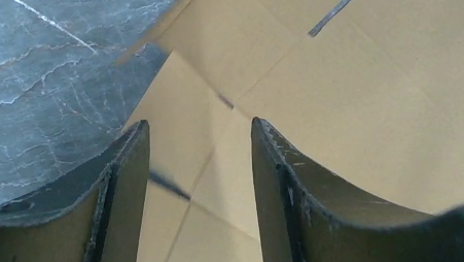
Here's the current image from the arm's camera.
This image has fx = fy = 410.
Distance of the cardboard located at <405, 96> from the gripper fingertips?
150 mm
